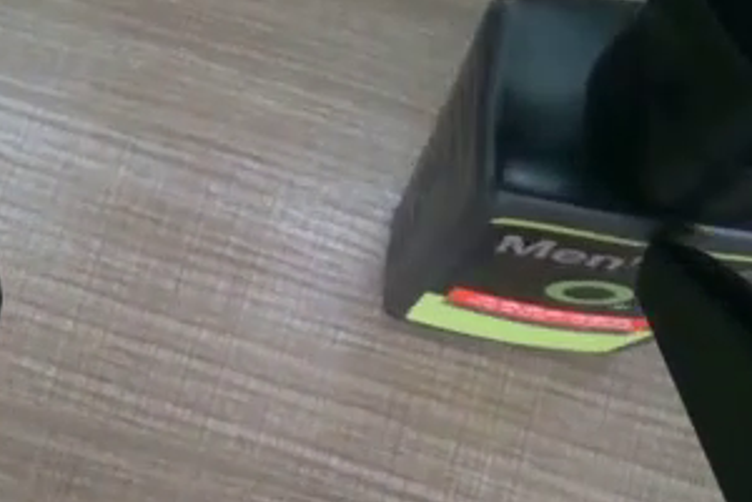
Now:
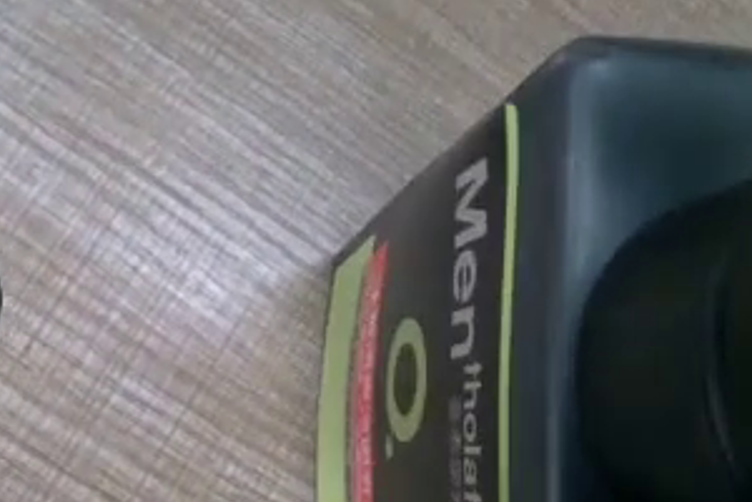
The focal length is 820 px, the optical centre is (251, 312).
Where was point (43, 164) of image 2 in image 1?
[152, 162]
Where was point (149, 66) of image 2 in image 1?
[205, 74]
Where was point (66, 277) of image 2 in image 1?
[189, 234]
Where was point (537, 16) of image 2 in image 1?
out of view
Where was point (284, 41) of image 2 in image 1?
[296, 25]
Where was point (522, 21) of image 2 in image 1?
out of view
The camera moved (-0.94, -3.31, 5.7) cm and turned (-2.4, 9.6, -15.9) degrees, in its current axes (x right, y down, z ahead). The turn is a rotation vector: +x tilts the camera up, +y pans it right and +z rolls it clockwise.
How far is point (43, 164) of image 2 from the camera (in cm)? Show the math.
Same point in image 1: (152, 162)
Lens distortion: small
With the camera's turn undone = (152, 162) rotated by (2.4, -9.6, 15.9) degrees = (61, 80)
Parallax in y = 80 - 164 = -84 px
Pixels from centre = 80 - 312 = -232 px
Depth = (focal length * move down - pixels from centre * move ahead) / parallax = (820 * (-3.31) - (-232) * 5.7) / (-84) = (-2714.2 - (-1322.4)) / (-84) = -1391.8 / (-84) = 16.6 cm
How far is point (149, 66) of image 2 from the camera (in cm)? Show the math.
Same point in image 1: (205, 74)
Lens distortion: small
With the camera's turn undone = (205, 74) rotated by (2.4, -9.6, 15.9) degrees = (140, 9)
Parallax in y = 9 - 66 = -57 px
Pixels from centre = 9 - 312 = -303 px
Depth = (focal length * move down - pixels from centre * move ahead) / parallax = (820 * (-3.31) - (-303) * 5.7) / (-57) = (-2714.2 - (-1727.1)) / (-57) = -987.1 / (-57) = 17.3 cm
